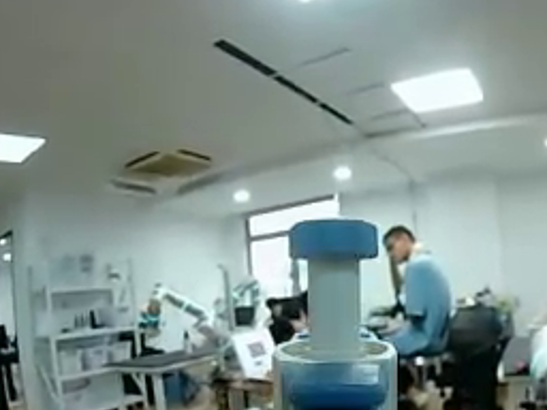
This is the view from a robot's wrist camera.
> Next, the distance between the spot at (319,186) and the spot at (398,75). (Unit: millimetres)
2742 mm.
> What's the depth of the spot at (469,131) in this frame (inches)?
152.4 in.
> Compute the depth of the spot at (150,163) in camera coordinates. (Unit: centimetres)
444.7 cm.
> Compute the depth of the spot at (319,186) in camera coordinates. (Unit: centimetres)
572.5 cm.
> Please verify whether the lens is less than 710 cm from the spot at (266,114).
Yes.
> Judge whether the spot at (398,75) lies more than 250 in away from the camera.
No.
